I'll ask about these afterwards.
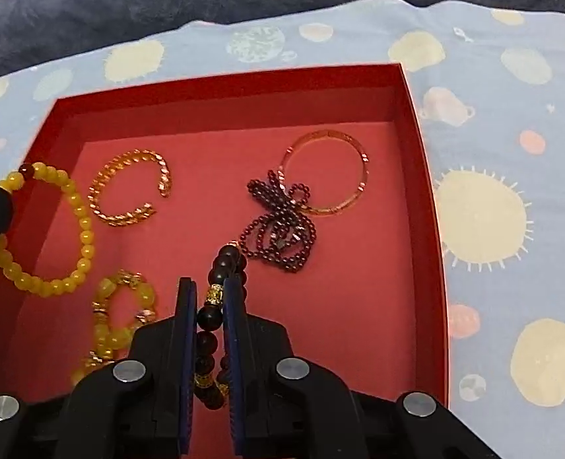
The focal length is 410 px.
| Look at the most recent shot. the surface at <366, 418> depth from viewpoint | 3 inches |
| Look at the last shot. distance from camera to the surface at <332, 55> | 12 inches |
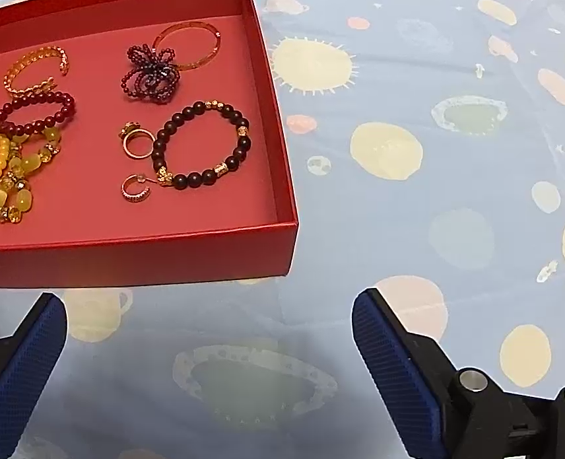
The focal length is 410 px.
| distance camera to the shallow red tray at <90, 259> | 6 inches |
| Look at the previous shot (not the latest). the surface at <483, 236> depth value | 8 inches |
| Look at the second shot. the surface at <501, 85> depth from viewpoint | 11 inches |
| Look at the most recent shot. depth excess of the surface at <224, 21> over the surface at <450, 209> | 3 inches |
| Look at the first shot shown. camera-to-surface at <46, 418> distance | 3 inches |
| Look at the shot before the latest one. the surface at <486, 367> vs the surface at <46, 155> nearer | The surface at <486, 367> |
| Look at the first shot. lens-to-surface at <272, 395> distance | 3 inches |
